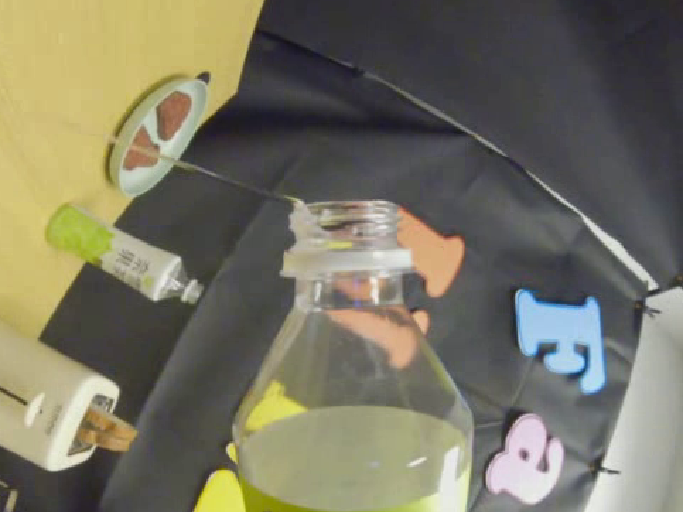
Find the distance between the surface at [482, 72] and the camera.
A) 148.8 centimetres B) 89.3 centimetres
B) 89.3 centimetres

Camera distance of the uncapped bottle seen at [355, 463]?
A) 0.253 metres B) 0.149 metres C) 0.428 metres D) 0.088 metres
D) 0.088 metres

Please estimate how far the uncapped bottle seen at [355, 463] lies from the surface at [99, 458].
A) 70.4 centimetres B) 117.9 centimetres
A) 70.4 centimetres

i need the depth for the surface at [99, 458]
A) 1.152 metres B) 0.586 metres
B) 0.586 metres

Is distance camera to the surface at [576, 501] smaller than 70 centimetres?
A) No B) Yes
A) No

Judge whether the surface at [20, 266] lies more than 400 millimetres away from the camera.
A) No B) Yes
B) Yes

